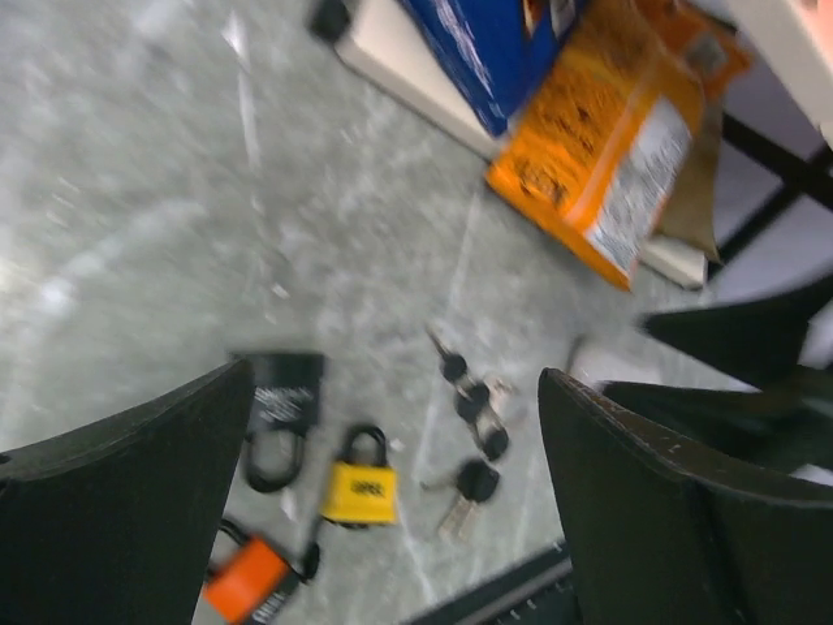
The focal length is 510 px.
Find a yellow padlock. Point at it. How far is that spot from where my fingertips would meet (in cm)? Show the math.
Where the fingertips would meet: at (394, 376), depth ~ 14.9 cm
Yellow padlock: at (362, 488), depth ~ 33.3 cm
Forward = object depth - fingertip depth = 33.3 - 14.9 = 18.4 cm
Right of the fingertips ~ -2.8 cm
Down from the fingertips ~ 9.6 cm
Distance = sqrt(forward**2 + right**2 + down**2) = sqrt(18.4**2 + (-2.8)**2 + 9.6**2) = 20.9 cm
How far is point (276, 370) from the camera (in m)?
0.30
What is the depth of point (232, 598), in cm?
29.1
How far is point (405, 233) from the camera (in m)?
0.39
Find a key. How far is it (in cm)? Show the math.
Pixel: (478, 481)
Opposite edges: (450, 536), (486, 462)
Span in the image = sqrt((486 - 450)**2 + (536 - 462)**2) = 82 px
Real span ~ 6.5 cm
Distance = focal length * real span / span in the image = 510 * 6.5 / 82 = 40.4 cm
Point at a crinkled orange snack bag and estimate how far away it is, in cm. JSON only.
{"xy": [594, 156], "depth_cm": 41.4}
